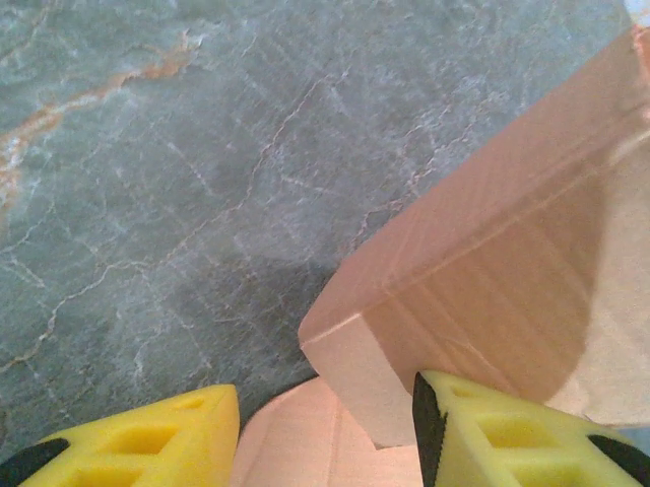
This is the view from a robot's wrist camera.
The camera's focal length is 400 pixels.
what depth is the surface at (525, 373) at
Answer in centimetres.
8.1 centimetres.
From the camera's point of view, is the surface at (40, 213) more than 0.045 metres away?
Yes.
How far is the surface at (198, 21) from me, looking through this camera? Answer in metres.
0.150 metres.
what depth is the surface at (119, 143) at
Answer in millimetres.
124 millimetres.
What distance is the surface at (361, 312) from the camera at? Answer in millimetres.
90 millimetres.
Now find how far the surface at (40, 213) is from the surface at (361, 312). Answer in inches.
3.6 inches.
